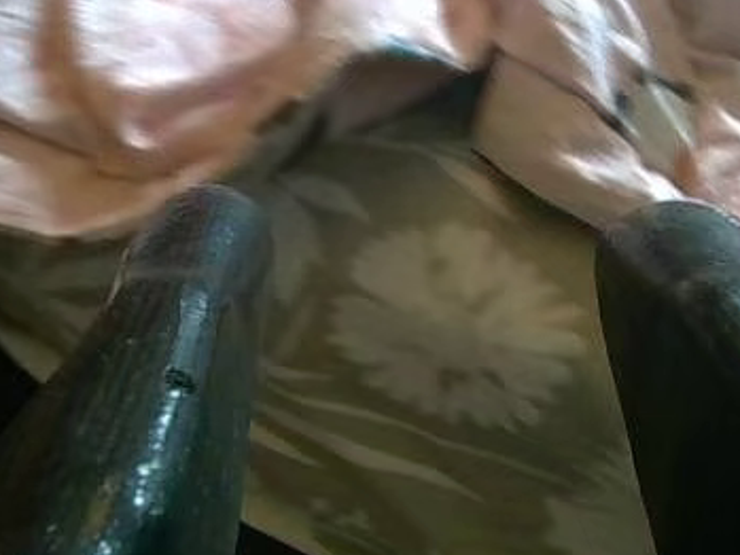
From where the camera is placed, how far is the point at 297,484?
0.469 m

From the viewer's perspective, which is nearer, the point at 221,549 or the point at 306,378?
the point at 221,549

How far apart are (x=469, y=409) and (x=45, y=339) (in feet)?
0.818

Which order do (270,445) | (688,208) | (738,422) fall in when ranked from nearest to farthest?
(738,422)
(688,208)
(270,445)

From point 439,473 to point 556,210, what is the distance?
0.142 meters

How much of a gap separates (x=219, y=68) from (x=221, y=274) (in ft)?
1.072

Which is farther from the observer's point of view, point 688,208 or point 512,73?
point 512,73

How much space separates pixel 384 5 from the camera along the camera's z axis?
342 mm

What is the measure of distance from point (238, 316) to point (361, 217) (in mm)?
307

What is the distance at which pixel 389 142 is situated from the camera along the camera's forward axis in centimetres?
39.2

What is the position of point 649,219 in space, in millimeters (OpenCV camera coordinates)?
(31, -6, 93)

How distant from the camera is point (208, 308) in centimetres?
7.4

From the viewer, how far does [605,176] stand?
35.9 cm

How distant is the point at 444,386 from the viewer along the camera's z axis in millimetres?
388

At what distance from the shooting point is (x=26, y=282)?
18.33 inches

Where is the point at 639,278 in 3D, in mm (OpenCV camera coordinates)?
(27, 0, 88)

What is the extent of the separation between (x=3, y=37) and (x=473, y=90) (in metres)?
0.222

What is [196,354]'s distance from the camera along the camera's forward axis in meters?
0.068

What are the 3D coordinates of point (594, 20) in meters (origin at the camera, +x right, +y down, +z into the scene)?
(0.100, -0.116, 0.374)

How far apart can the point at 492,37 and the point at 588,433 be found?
0.591 ft

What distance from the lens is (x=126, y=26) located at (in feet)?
1.332

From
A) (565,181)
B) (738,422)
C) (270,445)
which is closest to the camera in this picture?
(738,422)

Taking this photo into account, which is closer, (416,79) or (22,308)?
(416,79)
